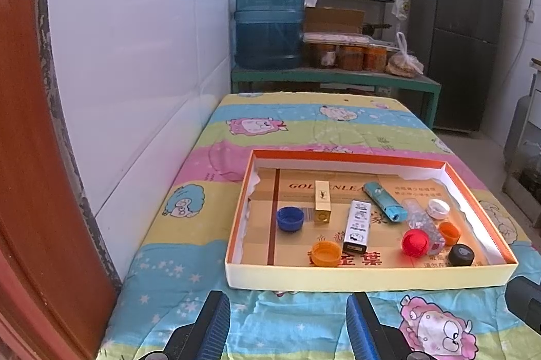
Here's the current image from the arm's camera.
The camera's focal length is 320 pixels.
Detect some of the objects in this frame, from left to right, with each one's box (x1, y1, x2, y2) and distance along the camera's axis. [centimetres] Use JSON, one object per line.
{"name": "blue bottle cap", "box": [276, 206, 304, 232], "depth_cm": 35.7}
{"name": "orange bottle cap", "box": [311, 241, 342, 267], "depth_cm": 31.8}
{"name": "white small box", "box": [342, 200, 372, 254], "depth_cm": 33.8}
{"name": "teal lighter", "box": [363, 182, 408, 223], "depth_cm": 36.1}
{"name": "clear plastic bottle", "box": [401, 198, 445, 256], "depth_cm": 34.7}
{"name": "white bottle cap", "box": [427, 198, 450, 220], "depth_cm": 38.8}
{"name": "orange bottle cap", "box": [437, 221, 461, 246], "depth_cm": 35.1}
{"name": "black bottle cap", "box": [448, 244, 475, 266], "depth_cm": 31.2}

